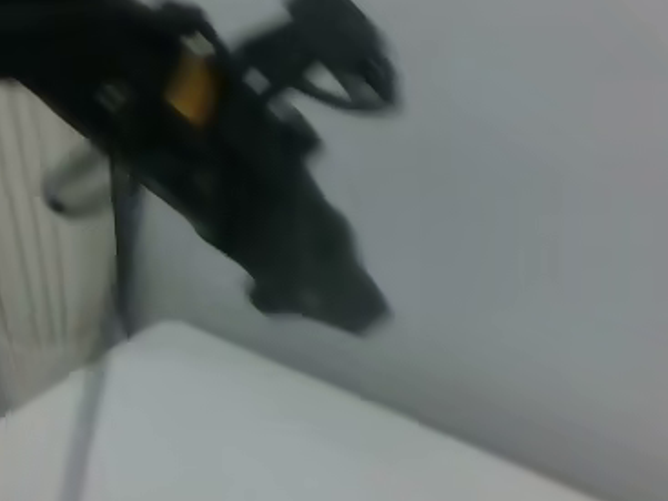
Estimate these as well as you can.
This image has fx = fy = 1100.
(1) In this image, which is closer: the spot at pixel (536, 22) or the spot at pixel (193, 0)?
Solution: The spot at pixel (536, 22), by the look of it.
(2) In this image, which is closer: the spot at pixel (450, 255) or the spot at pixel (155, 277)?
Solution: The spot at pixel (450, 255), by the look of it.
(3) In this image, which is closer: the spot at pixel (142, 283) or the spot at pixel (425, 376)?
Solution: The spot at pixel (425, 376), by the look of it.
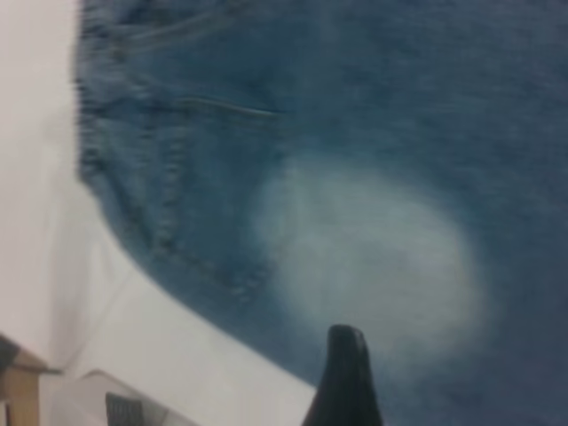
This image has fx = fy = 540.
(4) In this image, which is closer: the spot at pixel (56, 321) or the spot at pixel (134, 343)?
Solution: The spot at pixel (134, 343), by the look of it.
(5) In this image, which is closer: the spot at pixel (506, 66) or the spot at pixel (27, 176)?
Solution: The spot at pixel (506, 66), by the look of it.
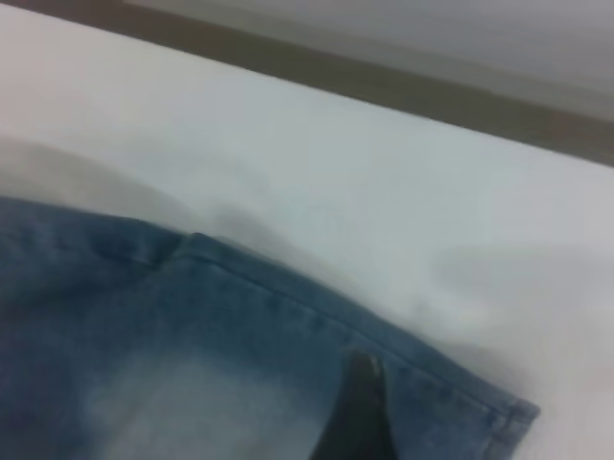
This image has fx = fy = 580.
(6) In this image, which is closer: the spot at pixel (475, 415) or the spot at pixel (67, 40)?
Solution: The spot at pixel (475, 415), by the look of it.
